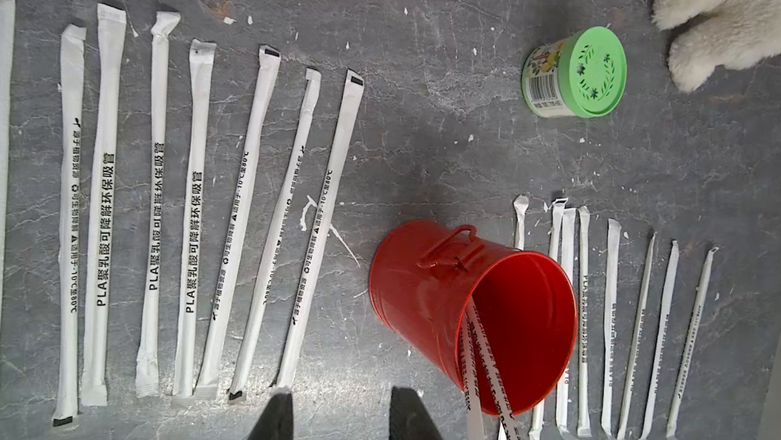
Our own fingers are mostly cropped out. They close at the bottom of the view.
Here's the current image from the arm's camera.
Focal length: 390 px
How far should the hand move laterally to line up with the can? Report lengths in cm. The TCP must translate sideways to align with the can, by 18.5cm to the right.
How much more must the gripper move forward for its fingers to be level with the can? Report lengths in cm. The approach-axis offset between the TCP and the can is 25.9cm.
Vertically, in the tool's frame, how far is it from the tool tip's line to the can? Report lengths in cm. In the gripper frame, the can's up/down displacement from the approach line is 2.6cm up.
